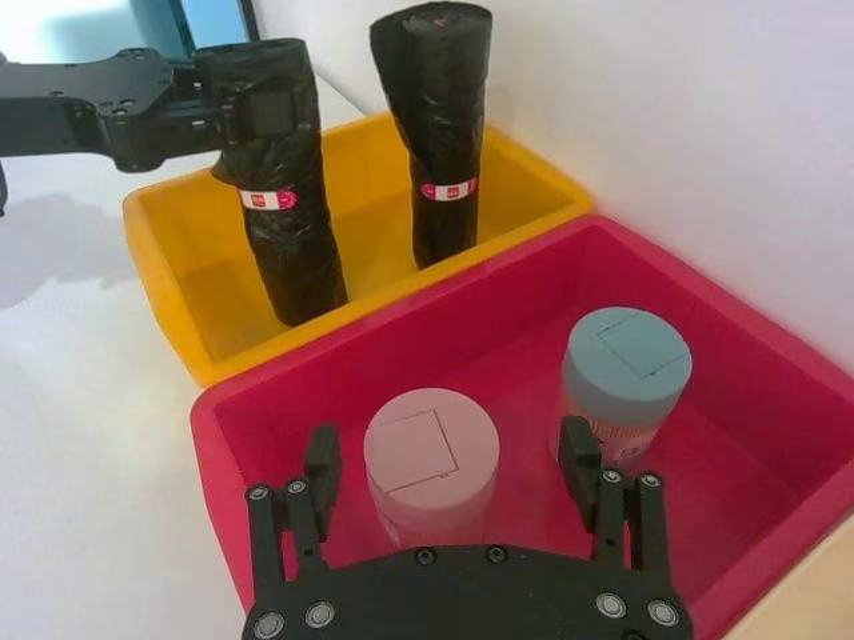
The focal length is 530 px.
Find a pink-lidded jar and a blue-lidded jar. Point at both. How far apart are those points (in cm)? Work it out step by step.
Pink-lidded jar: pixel (430, 460), depth ≈ 18.1 cm
Blue-lidded jar: pixel (626, 367), depth ≈ 20.4 cm
Gap across the image ≈ 8.2 cm
Depth gap = 20.4 - 18.1 = 2.3 cm
Distance = √(gap across the image² + depth gap²) = √(8.2² + 2.3²) = 8.5 cm
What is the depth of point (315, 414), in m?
0.25
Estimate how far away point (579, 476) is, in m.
0.15
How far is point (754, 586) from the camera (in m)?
0.16
